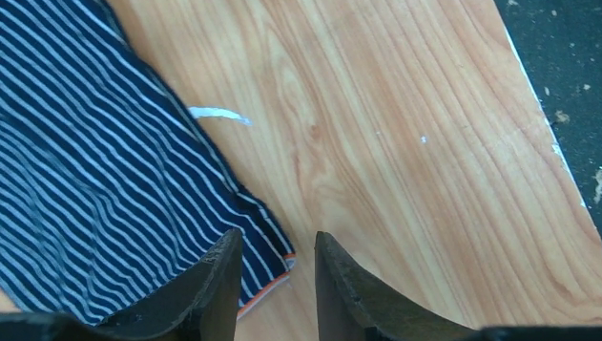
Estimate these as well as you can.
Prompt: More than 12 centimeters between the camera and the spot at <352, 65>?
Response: yep

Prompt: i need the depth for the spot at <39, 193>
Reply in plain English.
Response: That's 20.8 centimeters.

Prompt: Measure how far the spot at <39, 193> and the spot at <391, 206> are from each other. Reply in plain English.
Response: About 17.7 centimeters apart.

